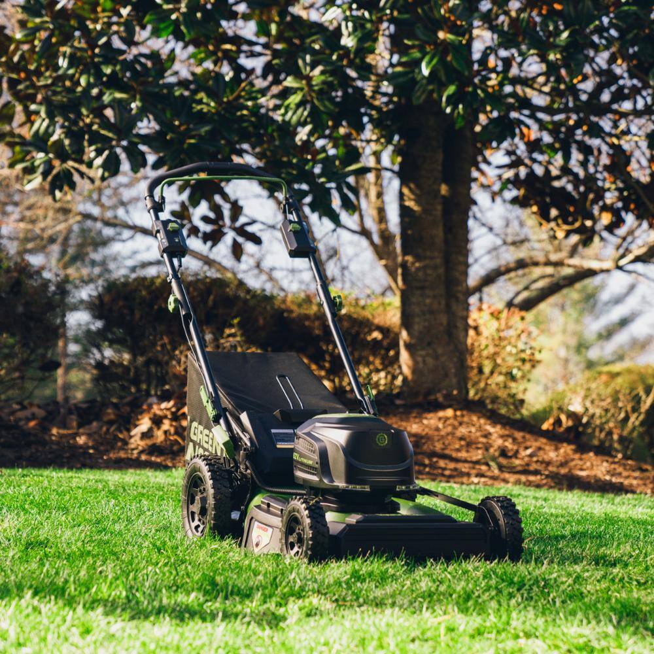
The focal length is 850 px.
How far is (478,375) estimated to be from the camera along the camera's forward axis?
37.6ft

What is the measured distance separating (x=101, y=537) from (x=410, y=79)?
4834 mm

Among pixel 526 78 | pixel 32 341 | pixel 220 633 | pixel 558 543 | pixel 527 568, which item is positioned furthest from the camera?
pixel 32 341

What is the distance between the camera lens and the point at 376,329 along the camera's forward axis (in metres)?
11.1

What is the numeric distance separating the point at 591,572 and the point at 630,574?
7.4 inches

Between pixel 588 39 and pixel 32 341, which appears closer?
pixel 588 39

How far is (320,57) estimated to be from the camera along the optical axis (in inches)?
303

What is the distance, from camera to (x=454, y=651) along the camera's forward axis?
2672 mm

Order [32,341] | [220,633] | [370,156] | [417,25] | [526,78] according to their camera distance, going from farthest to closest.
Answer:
[370,156]
[32,341]
[526,78]
[417,25]
[220,633]

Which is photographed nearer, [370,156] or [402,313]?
[402,313]

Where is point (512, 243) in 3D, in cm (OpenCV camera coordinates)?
(308, -138, 1420)

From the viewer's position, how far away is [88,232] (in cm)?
2375

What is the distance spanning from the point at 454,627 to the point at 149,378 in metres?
8.12

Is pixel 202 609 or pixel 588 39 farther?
pixel 588 39

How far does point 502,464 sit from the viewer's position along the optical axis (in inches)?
334

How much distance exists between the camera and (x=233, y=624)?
9.30 feet

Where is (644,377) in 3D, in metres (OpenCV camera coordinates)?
(4.70, 0.74, 12.66)

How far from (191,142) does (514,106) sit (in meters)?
3.11

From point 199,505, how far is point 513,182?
6825mm

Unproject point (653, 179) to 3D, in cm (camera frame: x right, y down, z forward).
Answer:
(366, -166, 961)

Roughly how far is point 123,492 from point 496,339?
669 cm

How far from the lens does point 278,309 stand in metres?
10.7

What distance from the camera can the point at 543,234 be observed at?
718 inches
